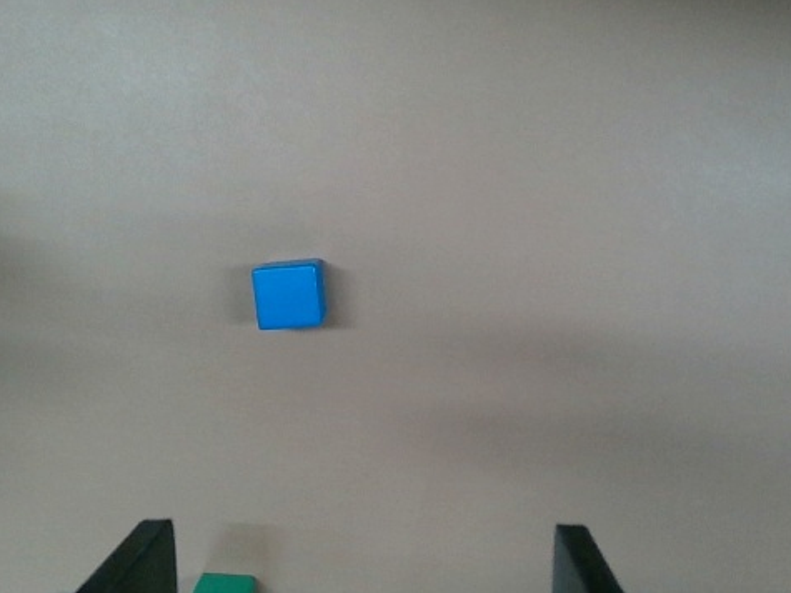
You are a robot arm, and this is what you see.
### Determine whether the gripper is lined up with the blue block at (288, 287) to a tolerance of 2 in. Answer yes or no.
No

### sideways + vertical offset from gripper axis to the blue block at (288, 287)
Left: 3.3 in, up: 1.4 in

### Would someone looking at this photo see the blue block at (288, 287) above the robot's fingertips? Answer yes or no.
Yes

